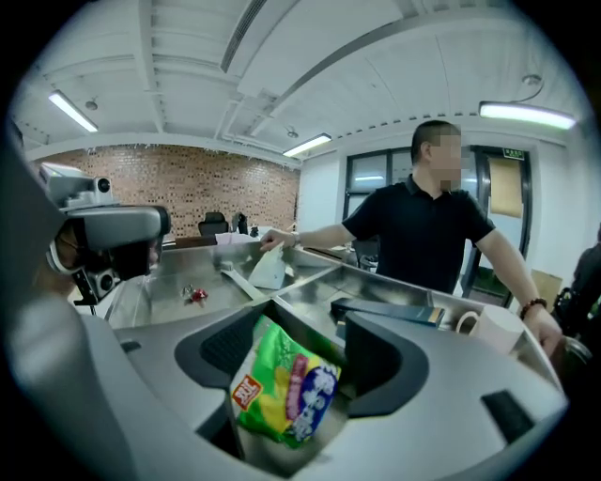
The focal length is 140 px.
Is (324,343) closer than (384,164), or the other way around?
(324,343)

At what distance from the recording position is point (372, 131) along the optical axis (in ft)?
6.780

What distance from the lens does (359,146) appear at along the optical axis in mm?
2418

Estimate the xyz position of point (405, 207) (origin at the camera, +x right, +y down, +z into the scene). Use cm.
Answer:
(35.7, -11.0, 41.2)

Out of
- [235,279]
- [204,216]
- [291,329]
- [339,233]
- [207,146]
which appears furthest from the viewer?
[204,216]

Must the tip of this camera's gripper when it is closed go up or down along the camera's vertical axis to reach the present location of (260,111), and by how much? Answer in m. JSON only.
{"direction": "up", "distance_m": 2.092}

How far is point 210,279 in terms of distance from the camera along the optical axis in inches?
14.49

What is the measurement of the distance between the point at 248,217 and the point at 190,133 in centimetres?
234.6

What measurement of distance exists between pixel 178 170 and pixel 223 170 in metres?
0.990

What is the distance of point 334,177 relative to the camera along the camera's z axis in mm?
2943

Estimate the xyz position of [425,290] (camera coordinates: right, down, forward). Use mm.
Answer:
(263, 107, 230)

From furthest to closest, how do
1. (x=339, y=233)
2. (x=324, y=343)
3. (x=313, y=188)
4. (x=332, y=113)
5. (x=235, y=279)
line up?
(x=313, y=188), (x=332, y=113), (x=339, y=233), (x=235, y=279), (x=324, y=343)

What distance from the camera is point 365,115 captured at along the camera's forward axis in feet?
5.737

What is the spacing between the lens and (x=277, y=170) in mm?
3593

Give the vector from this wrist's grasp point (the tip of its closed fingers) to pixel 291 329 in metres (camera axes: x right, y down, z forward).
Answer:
(-0.006, 0.083, 0.088)

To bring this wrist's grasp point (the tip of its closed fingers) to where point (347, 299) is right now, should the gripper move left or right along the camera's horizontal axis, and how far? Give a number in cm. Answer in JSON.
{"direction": "right", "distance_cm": 11.7}

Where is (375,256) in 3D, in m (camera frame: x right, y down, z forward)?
(1.012, 0.221, 1.776)

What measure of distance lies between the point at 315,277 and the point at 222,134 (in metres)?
3.182

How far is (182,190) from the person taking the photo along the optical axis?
2.422 meters

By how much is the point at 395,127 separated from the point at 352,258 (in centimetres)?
234.9

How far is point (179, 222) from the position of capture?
2.539m

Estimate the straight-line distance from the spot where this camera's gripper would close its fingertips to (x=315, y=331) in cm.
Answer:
9.1

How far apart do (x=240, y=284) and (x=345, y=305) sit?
0.258m

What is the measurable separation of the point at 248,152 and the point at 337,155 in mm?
1997

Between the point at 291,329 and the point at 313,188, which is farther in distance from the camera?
the point at 313,188

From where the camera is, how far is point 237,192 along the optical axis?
3.140 m
